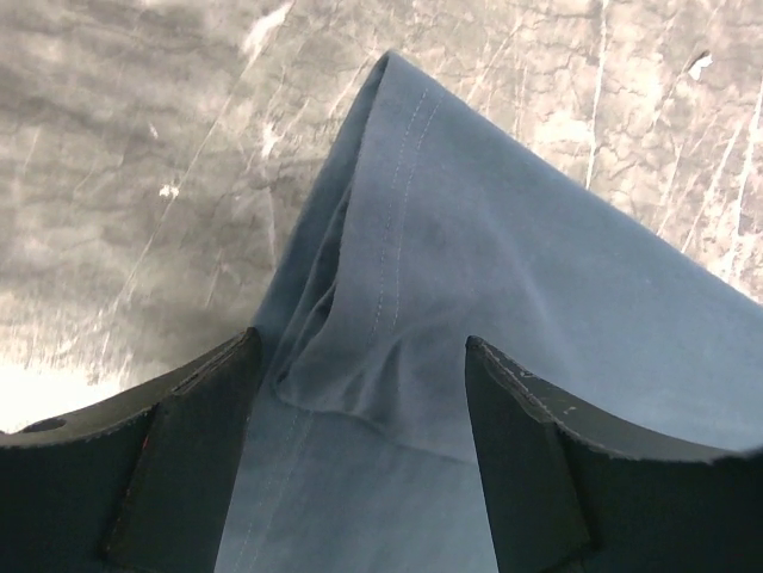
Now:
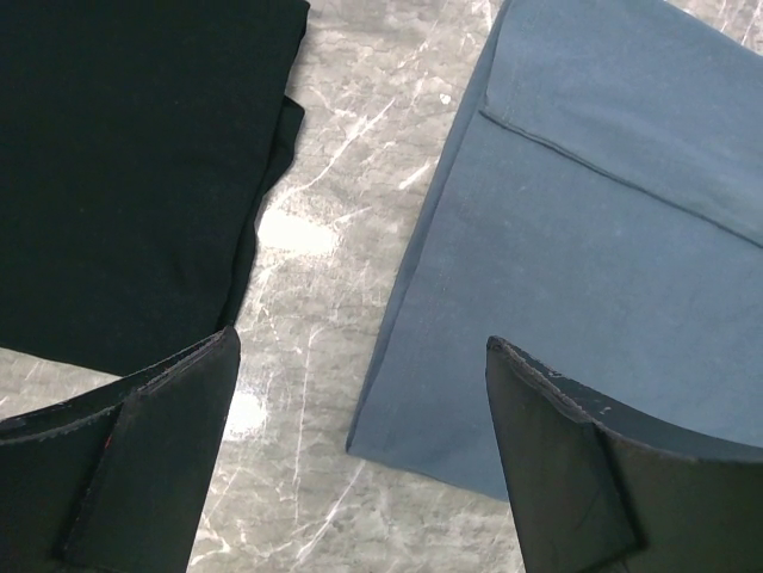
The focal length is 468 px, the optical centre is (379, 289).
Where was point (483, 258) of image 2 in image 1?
out of view
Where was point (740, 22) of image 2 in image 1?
[687, 211]
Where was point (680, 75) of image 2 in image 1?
[602, 312]
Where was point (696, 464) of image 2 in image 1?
on the gripper
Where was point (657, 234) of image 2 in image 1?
hidden
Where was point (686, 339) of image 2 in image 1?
out of view
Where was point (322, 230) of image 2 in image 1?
out of view
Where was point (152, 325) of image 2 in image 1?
out of view
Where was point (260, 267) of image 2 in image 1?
out of view
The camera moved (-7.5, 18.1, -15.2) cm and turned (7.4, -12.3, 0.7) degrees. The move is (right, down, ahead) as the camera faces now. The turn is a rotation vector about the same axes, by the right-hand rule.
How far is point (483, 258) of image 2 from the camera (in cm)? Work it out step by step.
Same point in image 1: out of view, so can't triangulate
Depth by eye ≈ 30.6 cm
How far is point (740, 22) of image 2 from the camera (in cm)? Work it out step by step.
Same point in image 1: (687, 211)
Lens distortion: small
Corrected for the turn = (687, 211) rotated by (-7.4, 12.3, -0.7) degrees = (850, 258)
Disparity in y = 258 - 22 = 236 px
Pixels from centre = 258 - 289 = -31 px
Depth = (focal length · move down - pixels from centre · move ahead) / disparity = (468 · 18.1 - (-31) · (-15.2)) / 236 = (8470.8 - 471.2) / 236 = 7999.6 / 236 = 33.9 cm
